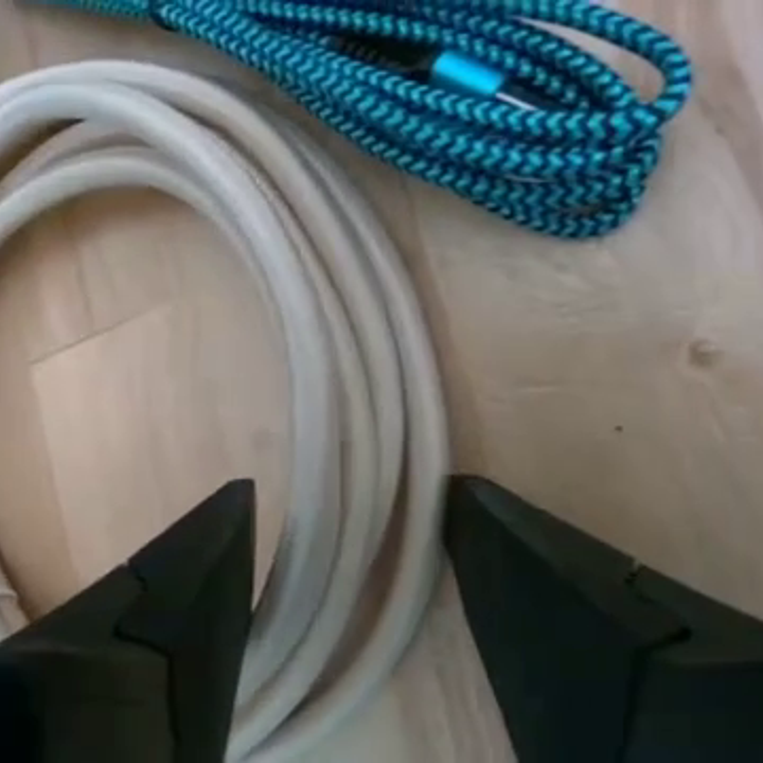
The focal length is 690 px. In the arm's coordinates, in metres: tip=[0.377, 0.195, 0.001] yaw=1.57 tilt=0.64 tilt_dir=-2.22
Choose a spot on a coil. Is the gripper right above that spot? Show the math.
Coil: at (338, 361)
Going straight down, the gripper lands at: (352, 501)
Offset right in the picture ≈ -0.001 m
Offset up in the picture ≈ 0.023 m
Picture right, in the arm's axes = (cos(yaw), sin(yaw)) = (cos(1.57), sin(1.57)) = (0.001, 1.000)
Picture up, in the arm's axes = (-sin(yaw), cos(yaw)) = (-1.000, 0.001)
Move = offset right × picture right + offset up × picture up = -0.001 × (0.001, 1.000) + 0.023 × (-1.000, 0.001) = (-0.023, -0.001) m
Target = tip + move = (0.377, 0.195) + (-0.023, -0.001) = (0.354, 0.194) m
Length of the move = √((-0.023)² + (-0.001)²) = 0.023 m
Lined up (within 0.02 m)? 0.023 ≥ 0.02, so no
